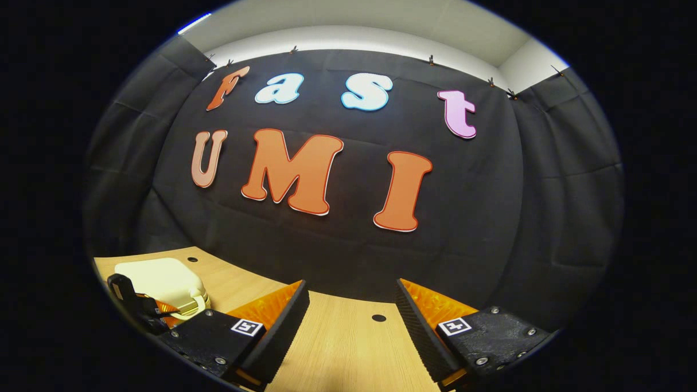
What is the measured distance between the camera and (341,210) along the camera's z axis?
0.60 m

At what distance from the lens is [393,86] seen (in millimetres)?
594

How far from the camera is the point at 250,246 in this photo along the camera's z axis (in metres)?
0.64

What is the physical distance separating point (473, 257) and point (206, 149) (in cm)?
127.4

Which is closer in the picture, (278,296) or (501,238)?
(278,296)

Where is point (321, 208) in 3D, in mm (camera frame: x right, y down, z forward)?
(-90, 46, 607)

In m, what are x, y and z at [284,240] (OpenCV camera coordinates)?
(-0.233, 0.182, 0.627)

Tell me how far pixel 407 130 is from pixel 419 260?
20.79 inches

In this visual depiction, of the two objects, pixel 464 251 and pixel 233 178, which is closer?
pixel 464 251

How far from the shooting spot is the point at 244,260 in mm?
653

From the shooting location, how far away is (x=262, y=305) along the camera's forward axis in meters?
0.09

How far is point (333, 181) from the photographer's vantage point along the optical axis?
23.82 inches

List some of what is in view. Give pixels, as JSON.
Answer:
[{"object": "closed cream suitcase", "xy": [161, 282]}]

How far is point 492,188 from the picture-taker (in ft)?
1.83

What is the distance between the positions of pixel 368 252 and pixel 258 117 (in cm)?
73.7

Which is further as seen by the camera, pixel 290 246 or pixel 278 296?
pixel 290 246

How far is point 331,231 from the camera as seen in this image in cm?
61.0

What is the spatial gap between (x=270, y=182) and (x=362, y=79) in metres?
0.59
